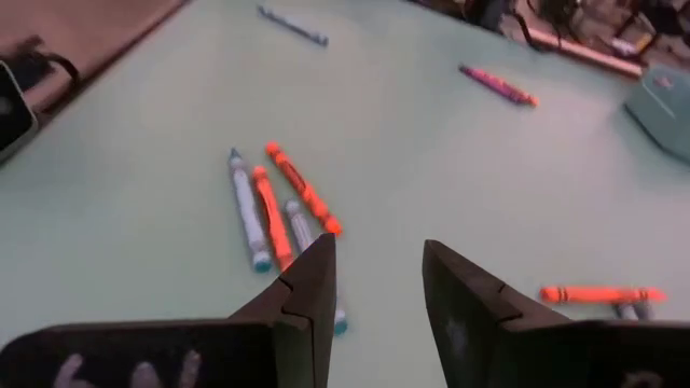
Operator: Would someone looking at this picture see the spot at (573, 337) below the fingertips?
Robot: Yes.
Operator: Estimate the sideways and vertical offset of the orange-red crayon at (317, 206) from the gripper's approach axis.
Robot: 3.1 cm left and 2.6 cm down.
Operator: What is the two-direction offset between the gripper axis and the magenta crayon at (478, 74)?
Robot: 14.3 cm right and 4.5 cm up.
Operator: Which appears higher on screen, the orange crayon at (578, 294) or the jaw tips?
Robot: The jaw tips.
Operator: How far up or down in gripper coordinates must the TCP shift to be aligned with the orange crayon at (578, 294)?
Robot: 8.4 cm down.
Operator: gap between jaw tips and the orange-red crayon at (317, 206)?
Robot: 11.1 cm.
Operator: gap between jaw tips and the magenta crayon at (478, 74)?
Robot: 37.9 cm.
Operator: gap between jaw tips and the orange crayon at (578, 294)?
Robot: 18.6 cm.
